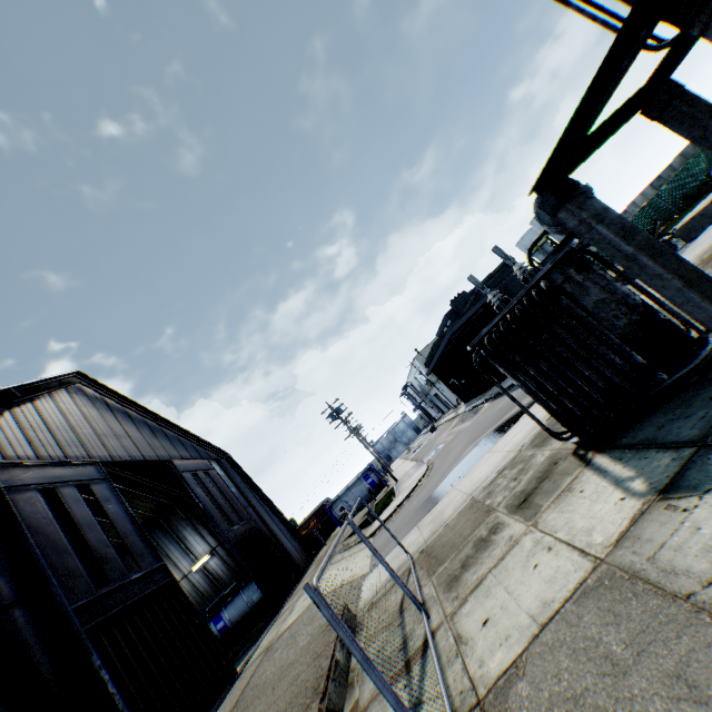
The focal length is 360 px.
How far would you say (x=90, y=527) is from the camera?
42.4 ft

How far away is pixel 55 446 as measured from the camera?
579 inches

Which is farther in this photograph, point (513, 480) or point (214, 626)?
point (214, 626)

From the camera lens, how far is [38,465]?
1309 centimetres

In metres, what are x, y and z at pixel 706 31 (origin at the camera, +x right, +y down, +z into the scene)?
(2.53, -2.34, 2.56)

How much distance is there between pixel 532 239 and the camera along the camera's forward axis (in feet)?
199

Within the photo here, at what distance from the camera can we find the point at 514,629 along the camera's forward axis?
4.34 meters

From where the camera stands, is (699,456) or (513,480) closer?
(699,456)

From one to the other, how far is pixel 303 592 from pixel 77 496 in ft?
36.3

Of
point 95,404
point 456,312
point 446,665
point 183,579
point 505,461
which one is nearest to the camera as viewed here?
point 446,665

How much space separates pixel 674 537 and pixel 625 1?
23.4 feet

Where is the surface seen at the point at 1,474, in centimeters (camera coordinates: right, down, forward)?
(-1156, 387, 1162)

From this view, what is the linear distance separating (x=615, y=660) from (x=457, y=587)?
3.71 metres

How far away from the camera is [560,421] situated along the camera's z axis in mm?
7242

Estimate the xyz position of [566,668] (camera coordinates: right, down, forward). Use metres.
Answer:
(1.98, 2.93, 3.35)

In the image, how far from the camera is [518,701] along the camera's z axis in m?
3.47

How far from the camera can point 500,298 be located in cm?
736

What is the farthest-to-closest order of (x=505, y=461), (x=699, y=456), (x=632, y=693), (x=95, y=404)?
1. (x=95, y=404)
2. (x=505, y=461)
3. (x=699, y=456)
4. (x=632, y=693)

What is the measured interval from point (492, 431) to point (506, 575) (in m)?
12.4

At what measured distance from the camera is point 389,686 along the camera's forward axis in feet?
10.2

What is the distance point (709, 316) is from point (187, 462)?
2510 cm

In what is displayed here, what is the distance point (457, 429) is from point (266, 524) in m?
16.6

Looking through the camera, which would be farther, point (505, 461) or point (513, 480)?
point (505, 461)
